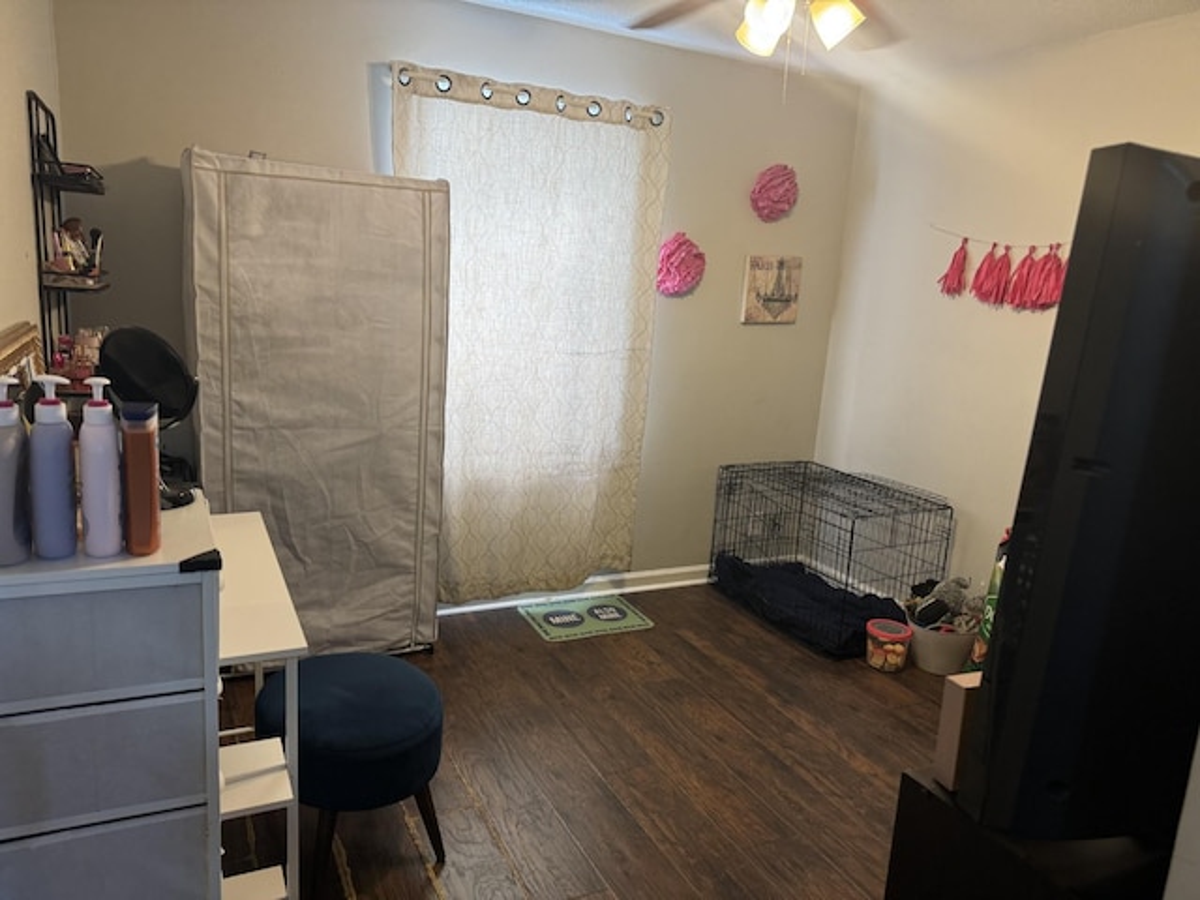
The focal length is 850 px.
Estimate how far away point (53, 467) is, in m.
1.269
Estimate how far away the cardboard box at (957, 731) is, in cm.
107.6
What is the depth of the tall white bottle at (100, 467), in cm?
129.4
